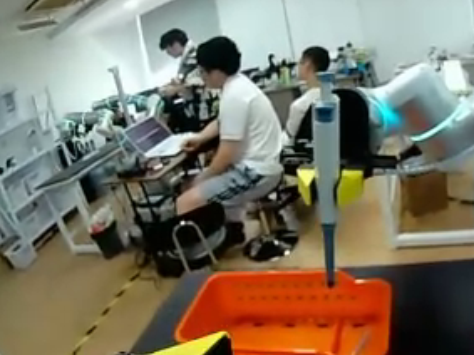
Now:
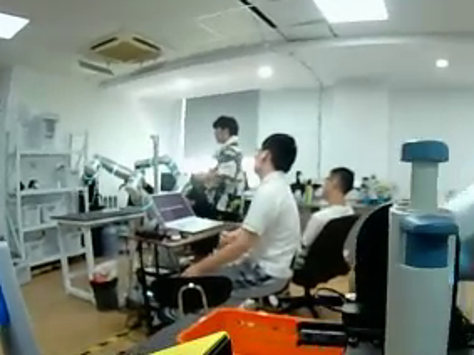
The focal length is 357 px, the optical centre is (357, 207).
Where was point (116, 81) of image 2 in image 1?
[62, 27]
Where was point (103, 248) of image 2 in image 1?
[95, 190]
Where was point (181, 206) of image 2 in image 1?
[157, 130]
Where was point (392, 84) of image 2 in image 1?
out of view
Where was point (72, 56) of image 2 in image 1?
[10, 24]
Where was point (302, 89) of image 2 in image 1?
out of view
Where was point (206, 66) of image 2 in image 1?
out of view
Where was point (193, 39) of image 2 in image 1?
out of view
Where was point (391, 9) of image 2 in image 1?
out of view
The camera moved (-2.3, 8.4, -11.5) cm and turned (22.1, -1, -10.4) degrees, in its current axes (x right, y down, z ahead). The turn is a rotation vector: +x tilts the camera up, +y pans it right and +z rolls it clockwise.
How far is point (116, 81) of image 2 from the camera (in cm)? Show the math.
In image 1: (62, 27)
Lens distortion: too large to triangulate
Depth by eye ≈ 406.6 cm
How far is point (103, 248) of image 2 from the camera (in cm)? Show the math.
In image 1: (95, 190)
Lens distortion: too large to triangulate
Depth by eye ≈ 395.2 cm
